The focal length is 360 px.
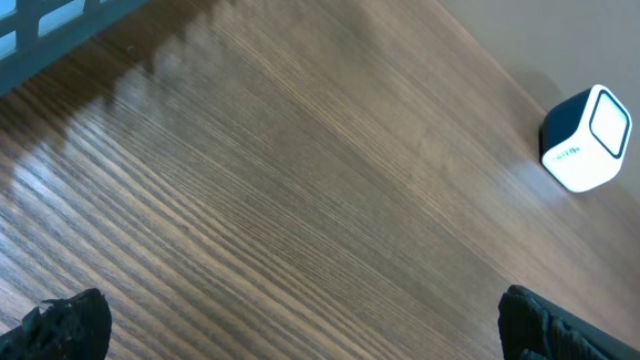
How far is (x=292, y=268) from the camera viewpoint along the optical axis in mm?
223

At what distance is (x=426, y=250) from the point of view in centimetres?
29.6

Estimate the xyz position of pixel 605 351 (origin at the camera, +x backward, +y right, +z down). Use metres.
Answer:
(-0.064, 0.050, 0.030)

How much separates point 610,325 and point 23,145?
571mm

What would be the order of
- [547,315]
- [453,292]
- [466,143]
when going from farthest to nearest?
[466,143] → [453,292] → [547,315]

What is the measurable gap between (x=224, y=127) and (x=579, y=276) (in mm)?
443

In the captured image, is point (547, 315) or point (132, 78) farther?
point (132, 78)

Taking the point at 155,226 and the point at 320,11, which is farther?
the point at 320,11

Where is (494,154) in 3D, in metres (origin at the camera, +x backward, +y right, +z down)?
(-0.435, 0.210, -0.031)

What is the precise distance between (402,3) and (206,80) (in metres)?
0.336

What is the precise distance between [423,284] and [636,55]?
506 mm

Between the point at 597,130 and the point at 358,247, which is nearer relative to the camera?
the point at 358,247

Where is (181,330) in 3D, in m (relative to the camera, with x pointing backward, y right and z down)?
(-0.175, -0.069, 0.074)

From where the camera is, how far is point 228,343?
0.184m

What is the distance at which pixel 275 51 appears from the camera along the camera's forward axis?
0.974ft

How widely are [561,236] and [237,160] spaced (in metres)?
0.417

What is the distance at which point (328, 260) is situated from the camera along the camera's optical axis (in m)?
0.239

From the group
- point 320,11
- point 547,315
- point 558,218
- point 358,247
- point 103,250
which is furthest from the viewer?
point 558,218

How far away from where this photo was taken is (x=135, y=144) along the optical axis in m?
0.200

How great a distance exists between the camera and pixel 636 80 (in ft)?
1.752

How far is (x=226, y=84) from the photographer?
0.254 meters

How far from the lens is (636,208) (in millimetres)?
647

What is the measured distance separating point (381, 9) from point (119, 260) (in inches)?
15.65
